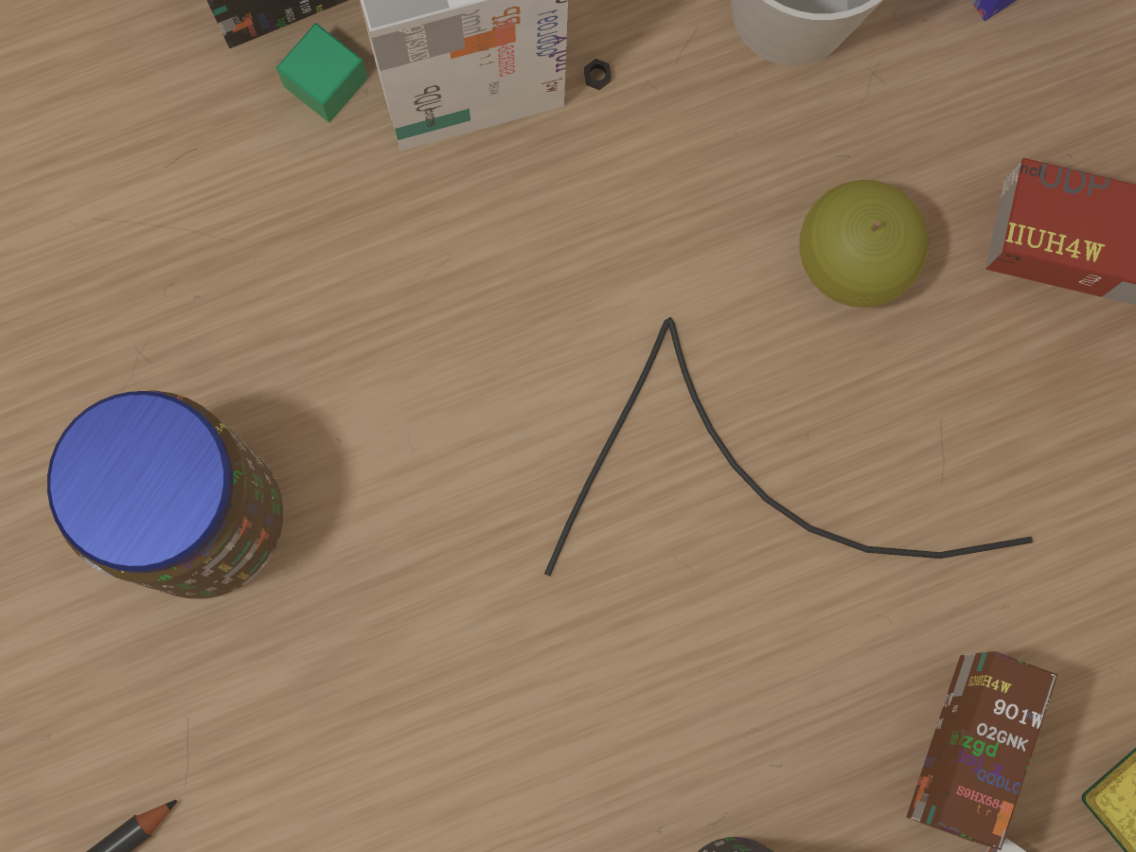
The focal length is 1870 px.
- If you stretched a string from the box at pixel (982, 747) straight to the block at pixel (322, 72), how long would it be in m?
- 0.448 m.
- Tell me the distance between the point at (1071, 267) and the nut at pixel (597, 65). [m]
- 0.255 m.
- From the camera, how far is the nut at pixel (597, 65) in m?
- 0.946 m.
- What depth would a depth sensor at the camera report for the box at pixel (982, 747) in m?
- 0.832 m.
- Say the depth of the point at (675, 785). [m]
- 0.898 m.
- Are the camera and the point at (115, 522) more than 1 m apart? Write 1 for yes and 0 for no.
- 0
